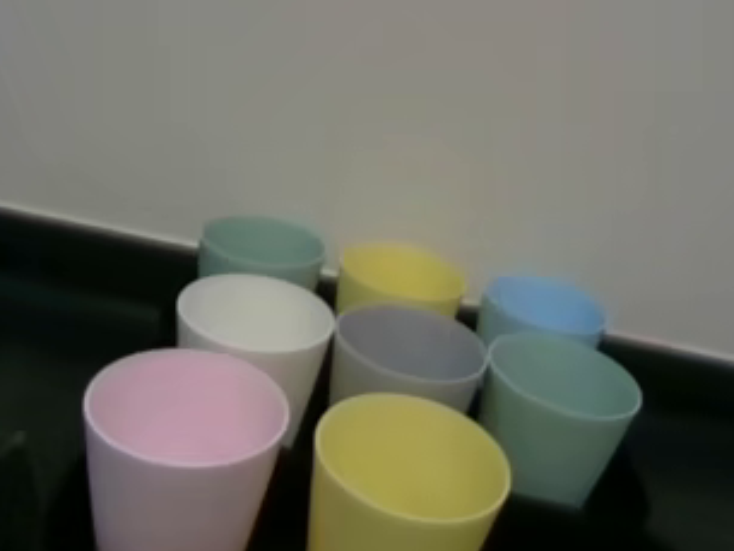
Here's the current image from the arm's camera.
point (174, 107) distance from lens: 53 cm
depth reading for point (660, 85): 51 cm
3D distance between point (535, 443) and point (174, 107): 33 cm
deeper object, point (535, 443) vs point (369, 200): point (369, 200)
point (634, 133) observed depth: 52 cm
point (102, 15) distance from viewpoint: 51 cm
